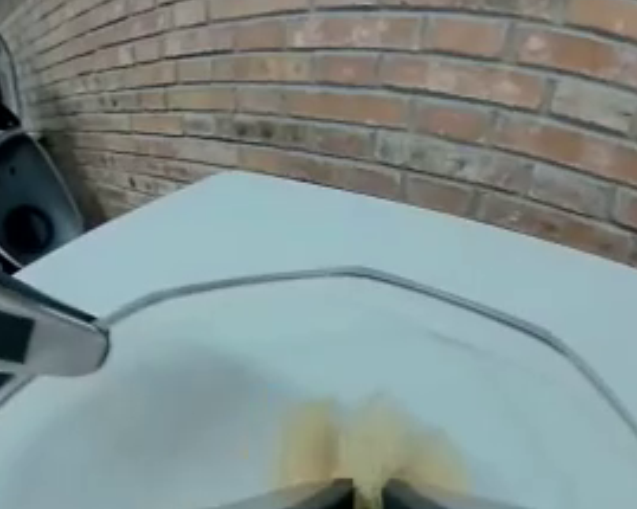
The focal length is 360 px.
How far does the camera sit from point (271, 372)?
9.63 inches

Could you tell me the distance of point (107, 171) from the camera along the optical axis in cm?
113.9

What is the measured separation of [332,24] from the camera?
21.19 inches

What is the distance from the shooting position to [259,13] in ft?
1.975

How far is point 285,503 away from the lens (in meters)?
0.083

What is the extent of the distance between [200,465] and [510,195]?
51.5 cm

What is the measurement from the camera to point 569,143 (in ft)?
1.357

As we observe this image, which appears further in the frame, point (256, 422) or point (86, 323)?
point (256, 422)

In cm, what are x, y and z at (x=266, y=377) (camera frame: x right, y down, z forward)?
(-3.8, 8.5, 24.1)

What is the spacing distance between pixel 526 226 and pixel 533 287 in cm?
21.7

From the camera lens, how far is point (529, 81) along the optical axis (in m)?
0.414

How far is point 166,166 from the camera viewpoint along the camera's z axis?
3.087 ft

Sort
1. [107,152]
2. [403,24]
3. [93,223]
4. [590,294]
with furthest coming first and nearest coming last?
[93,223] → [107,152] → [403,24] → [590,294]

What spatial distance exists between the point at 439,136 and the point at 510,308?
12.68 inches

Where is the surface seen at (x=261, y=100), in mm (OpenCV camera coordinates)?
(-112, -296, 679)

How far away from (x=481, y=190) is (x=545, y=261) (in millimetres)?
187

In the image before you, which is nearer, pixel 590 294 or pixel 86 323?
pixel 86 323

